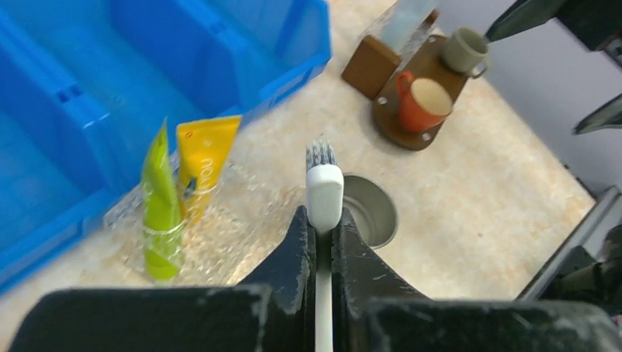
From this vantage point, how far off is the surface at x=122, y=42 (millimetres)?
477 millimetres from the camera.

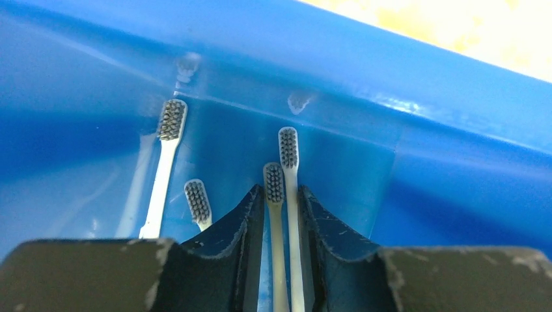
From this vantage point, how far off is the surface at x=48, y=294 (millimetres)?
30 millimetres from the camera.

